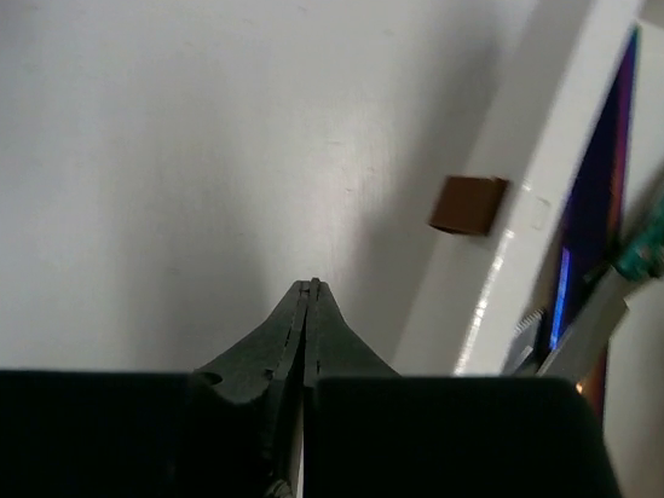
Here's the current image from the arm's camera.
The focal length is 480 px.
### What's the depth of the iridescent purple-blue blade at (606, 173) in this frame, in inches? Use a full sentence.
Measured from the camera, the iridescent purple-blue blade at (606, 173) is 7.9 in away.

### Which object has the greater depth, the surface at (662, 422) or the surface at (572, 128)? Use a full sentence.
Between the surface at (662, 422) and the surface at (572, 128), the more distant from the lens is the surface at (662, 422).

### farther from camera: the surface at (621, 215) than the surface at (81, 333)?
No.

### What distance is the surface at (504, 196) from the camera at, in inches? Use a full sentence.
The distance between the lens and the surface at (504, 196) is 5.9 in.

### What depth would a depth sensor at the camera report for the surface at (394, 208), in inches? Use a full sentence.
Measured from the camera, the surface at (394, 208) is 11.2 in away.

